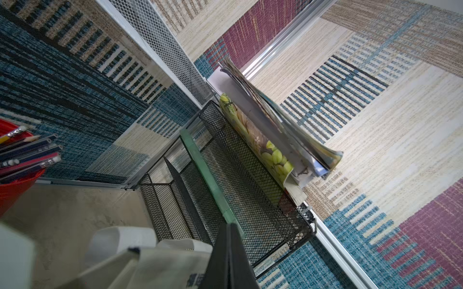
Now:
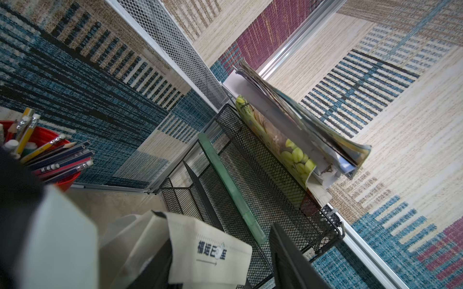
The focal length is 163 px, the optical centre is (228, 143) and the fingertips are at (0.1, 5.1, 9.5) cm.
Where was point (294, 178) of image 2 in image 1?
[273, 178]
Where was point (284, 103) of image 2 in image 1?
[266, 106]
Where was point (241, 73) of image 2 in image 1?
[226, 71]
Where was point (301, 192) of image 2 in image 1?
[279, 191]
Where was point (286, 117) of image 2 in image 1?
[267, 119]
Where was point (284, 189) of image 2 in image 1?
[264, 188]
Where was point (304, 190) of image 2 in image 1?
[282, 189]
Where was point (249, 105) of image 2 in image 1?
[232, 104]
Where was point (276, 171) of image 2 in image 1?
[257, 170]
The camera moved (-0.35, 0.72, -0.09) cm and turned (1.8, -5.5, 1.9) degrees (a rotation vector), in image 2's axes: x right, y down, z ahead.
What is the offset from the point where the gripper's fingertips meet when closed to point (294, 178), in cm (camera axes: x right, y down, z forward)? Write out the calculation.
Same point in image 1: (273, 178)
Lens distortion: small
Without the rotation = (273, 178) rotated by (-1.8, 5.5, -1.9) degrees = (292, 183)
Disparity in y = 183 - 178 = 5 px, too small to triangulate
Depth by eye ≈ 27.8 cm
Right of the camera ≈ 11.1 cm
Down from the camera ≈ 5.7 cm
Offset = (right, down, depth) - fingertips = (11.1, 5.7, 27.8) - (0.1, 5.1, 9.5) = (11.0, 0.6, 18.3) cm
Would the fingertips close on that exact spot? no
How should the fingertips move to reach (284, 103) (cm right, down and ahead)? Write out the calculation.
Same point in image 1: (266, 106)
Lens distortion: small
Without the rotation = (266, 106) rotated by (-1.8, 5.5, -1.9) degrees = (281, 109)
Disparity in y = 109 - 103 = 6 px, too small to triangulate
Depth by eye ≈ 22.2 cm
Right of the camera ≈ 7.6 cm
Down from the camera ≈ -5.0 cm
Offset = (right, down, depth) - fingertips = (7.6, -5.0, 22.2) - (0.1, 5.1, 9.5) = (7.5, -10.1, 12.7) cm
Would the fingertips close on that exact spot? no
